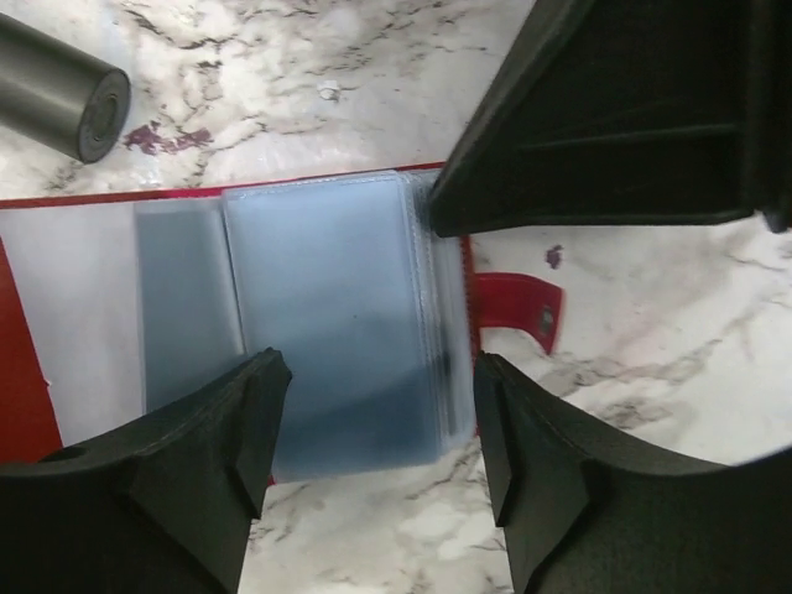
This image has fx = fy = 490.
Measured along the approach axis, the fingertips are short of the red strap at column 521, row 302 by 4 cm.
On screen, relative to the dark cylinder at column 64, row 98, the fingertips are lower.
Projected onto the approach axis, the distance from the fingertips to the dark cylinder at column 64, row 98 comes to 4 cm.
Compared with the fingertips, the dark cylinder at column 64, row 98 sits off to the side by 8 cm left.
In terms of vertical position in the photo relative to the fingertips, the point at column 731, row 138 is further up.
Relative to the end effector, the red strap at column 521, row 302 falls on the right.
